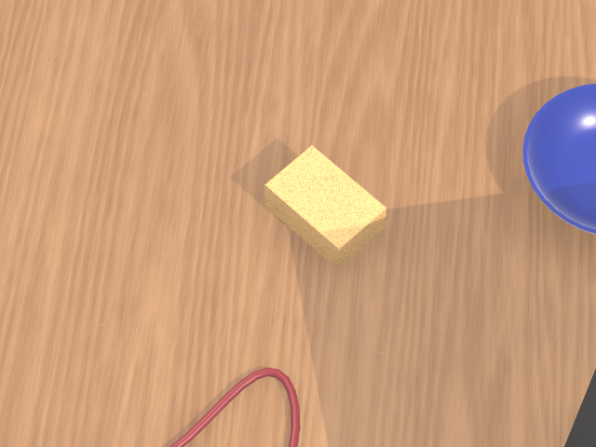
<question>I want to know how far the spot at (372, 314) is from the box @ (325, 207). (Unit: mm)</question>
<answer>81</answer>
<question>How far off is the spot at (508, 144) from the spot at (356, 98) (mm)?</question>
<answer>118</answer>
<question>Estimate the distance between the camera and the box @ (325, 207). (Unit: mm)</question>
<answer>1122</answer>
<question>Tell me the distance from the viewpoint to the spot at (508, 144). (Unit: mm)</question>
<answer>1185</answer>
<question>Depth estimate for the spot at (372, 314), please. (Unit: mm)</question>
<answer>1115</answer>
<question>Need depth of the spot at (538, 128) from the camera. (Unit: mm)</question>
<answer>1164</answer>
